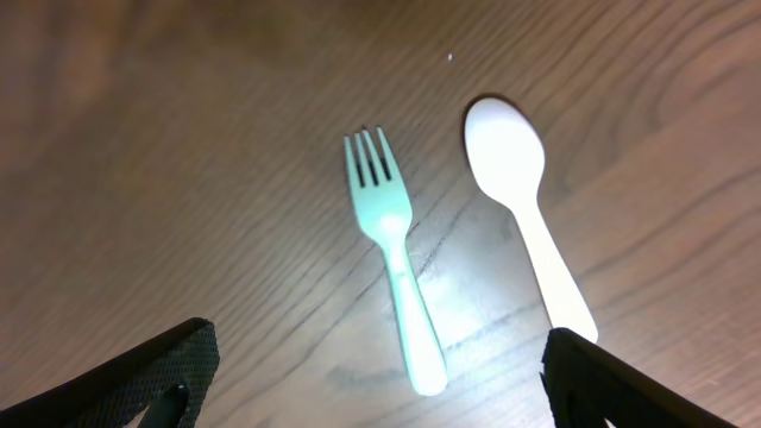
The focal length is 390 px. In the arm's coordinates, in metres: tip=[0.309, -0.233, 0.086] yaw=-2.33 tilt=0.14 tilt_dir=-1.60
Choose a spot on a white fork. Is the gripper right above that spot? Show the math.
White fork: at (376, 183)
Where the gripper would land: (357, 223)
Gap right in the image ≈ 0.009 m
Gap up in the image ≈ 0.018 m
Image right, in the arm's axes = (cos(yaw), sin(yaw)) = (cos(-2.33), sin(-2.33)) = (-0.688, -0.725)
Image up, in the arm's axes = (-sin(yaw), cos(yaw)) = (0.725, -0.688)
Move = gap right × image right + gap up × image up = 0.009 × (-0.688, -0.725) + 0.018 × (0.725, -0.688) = (0.007, -0.019) m
Goal = tip + move = (0.309, -0.233) + (0.007, -0.019) = (0.316, -0.252) m
Distance to move = √(0.007² + (-0.019)²) = 0.02025 m
Lined up (within 0.02 m)? 0.02025 ≥ 0.02, so no
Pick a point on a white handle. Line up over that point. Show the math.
White handle: at (568, 313)
Where the gripper would land: (357, 223)
Gap right in the image ≈ 0.121 m
Gap up in the image ≈ -0.062 m
Image right, in the arm's axes = (cos(yaw), sin(yaw)) = (cos(-2.33), sin(-2.33)) = (-0.688, -0.725)
Image up, in the arm's axes = (-sin(yaw), cos(yaw)) = (0.725, -0.688)
Move = gap right × image right + gap up × image up = 0.121 × (-0.688, -0.725) + (-0.062) × (0.725, -0.688) = (-0.128, -0.045) m
Goal = tip + move = (0.309, -0.233) + (-0.128, -0.045) = (0.181, -0.278) m
Distance to move = √((-0.128)² + (-0.045)²) = 0.136 m
Lined up before the move (within 0.02 m)? 0.136 ≥ 0.02, so no
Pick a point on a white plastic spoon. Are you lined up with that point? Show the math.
White plastic spoon: at (503, 143)
Where the gripper would land: (357, 223)
Gap right in the image ≈ 0.066 m
Gap up in the image ≈ 0.036 m
Image right, in the arm's axes = (cos(yaw), sin(yaw)) = (cos(-2.33), sin(-2.33)) = (-0.688, -0.725)
Image up, in the arm's axes = (-sin(yaw), cos(yaw)) = (0.725, -0.688)
Move = gap right × image right + gap up × image up = 0.066 × (-0.688, -0.725) + 0.036 × (0.725, -0.688) = (-0.019, -0.073) m
Goal = tip + move = (0.309, -0.233) + (-0.019, -0.073) = (0.290, -0.306) m
Distance to move = √((-0.019)² + (-0.073)²) = 0.075 m
Lined up (within 0.02 m)? 0.075 ≥ 0.02, so no
